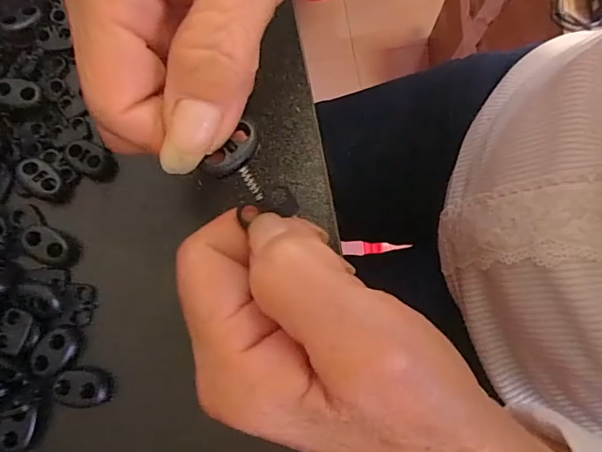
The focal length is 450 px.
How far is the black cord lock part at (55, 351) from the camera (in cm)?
18.5
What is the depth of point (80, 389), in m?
0.180
